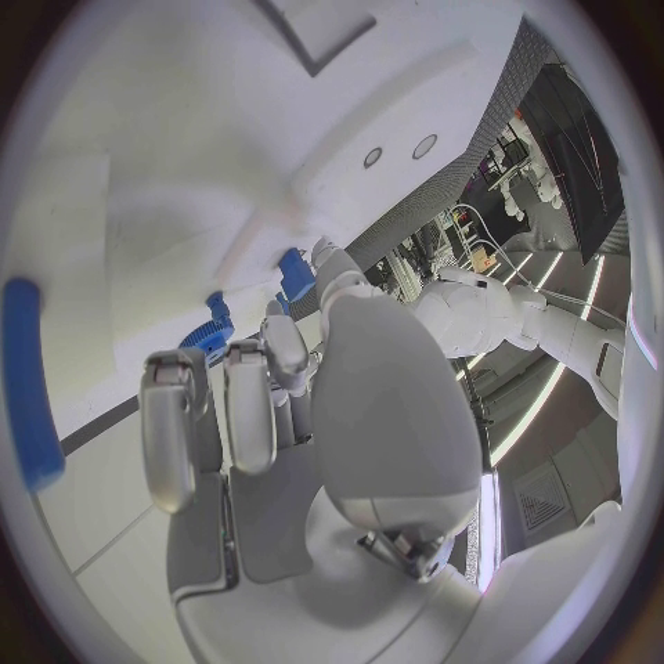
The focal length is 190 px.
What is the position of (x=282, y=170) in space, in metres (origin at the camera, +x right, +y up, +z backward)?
(-0.019, 0.058, -0.071)

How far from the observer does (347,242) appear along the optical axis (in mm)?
222

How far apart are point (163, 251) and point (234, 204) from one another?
0.118 feet

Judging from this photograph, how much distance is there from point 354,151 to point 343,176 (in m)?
0.017

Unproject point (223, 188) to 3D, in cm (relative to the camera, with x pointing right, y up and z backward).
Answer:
(-4.0, 4.6, -6.0)

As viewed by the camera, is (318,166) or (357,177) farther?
(357,177)

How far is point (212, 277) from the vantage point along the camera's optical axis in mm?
106

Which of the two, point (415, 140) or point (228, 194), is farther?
point (415, 140)

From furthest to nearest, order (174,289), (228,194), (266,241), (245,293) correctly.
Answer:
(245,293) → (266,241) → (174,289) → (228,194)

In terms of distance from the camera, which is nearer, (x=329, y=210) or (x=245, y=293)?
(x=329, y=210)

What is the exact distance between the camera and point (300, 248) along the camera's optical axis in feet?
0.500

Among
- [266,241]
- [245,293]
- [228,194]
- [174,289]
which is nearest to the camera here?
[228,194]

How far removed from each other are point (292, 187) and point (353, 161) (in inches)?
1.44

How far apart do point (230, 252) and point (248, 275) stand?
0.039 meters

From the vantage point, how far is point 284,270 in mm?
136

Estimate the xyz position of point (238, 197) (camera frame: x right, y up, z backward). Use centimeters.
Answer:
(-3.8, 4.8, -6.9)

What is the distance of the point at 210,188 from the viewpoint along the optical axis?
0.183 ft

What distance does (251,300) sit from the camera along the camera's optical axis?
7.37 inches

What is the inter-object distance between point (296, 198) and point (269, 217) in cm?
1.8

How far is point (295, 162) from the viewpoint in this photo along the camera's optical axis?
71 mm

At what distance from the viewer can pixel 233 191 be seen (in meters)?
0.064

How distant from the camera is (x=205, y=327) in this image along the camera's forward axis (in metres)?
0.153
